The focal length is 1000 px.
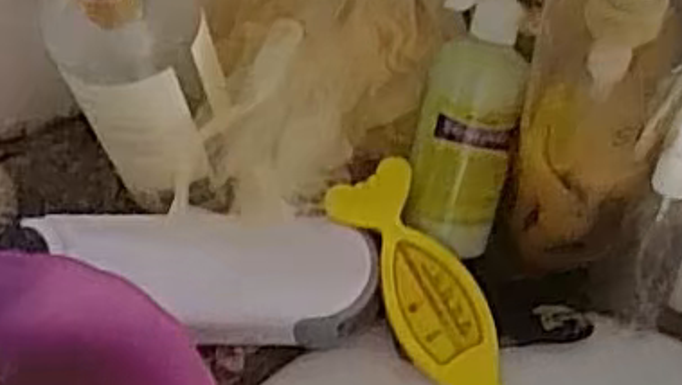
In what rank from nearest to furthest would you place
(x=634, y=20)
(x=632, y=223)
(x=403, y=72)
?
1. (x=634, y=20)
2. (x=632, y=223)
3. (x=403, y=72)

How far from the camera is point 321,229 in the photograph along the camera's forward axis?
1.836ft

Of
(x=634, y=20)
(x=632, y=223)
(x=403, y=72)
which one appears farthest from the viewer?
(x=403, y=72)

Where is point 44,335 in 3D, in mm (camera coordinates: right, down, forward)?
(-156, 75, 544)

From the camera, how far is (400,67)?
58.2 cm

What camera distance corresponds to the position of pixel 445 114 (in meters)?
0.553

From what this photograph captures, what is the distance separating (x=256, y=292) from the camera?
0.555 m

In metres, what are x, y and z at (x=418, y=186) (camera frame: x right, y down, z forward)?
(0.043, -0.004, 0.560)

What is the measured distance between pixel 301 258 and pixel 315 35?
0.126 meters

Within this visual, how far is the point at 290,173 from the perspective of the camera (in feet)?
1.821

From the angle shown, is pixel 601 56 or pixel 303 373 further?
pixel 303 373

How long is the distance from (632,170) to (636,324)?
109mm

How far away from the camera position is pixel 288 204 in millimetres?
561

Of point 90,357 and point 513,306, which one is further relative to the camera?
point 513,306

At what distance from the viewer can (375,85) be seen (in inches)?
22.62

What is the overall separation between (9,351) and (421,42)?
0.285m

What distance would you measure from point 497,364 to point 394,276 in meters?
0.075

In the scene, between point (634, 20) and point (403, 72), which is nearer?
point (634, 20)

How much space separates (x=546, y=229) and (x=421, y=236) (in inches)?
2.81

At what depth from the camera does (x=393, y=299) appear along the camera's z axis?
22.10 inches

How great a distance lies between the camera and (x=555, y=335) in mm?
564

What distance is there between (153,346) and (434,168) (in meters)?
0.177

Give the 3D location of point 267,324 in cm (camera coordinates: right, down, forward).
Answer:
(-4.0, 7.2, 55.2)
